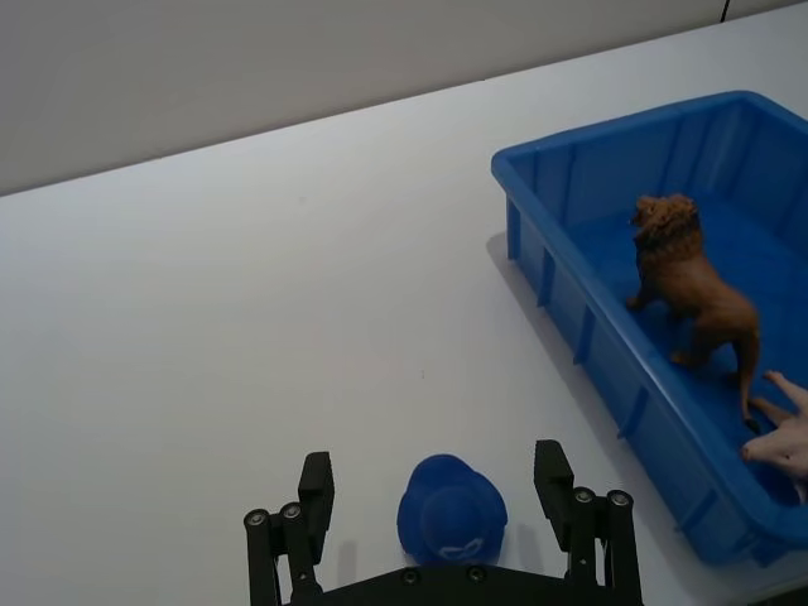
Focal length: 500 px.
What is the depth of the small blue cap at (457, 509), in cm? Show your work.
Physical size ≈ 4.4 cm
Edges: (398, 509), (505, 509)
Size in pixels = 505 - 398 = 107 px
Distance from the camera = focal length · physical size / size in pixels = 500 · 4.4 / 107 = 20.6 cm
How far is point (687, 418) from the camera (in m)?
0.169
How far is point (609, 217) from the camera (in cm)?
33.4
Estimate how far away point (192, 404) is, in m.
0.279
